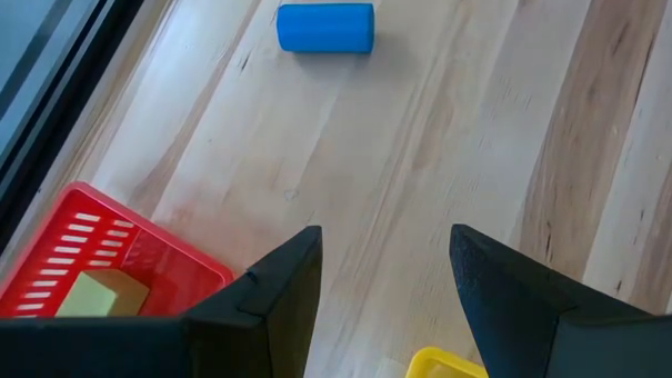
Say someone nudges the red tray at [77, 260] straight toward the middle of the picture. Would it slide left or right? right
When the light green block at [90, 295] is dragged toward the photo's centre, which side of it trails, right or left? left
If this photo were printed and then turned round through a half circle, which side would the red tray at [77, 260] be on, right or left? right
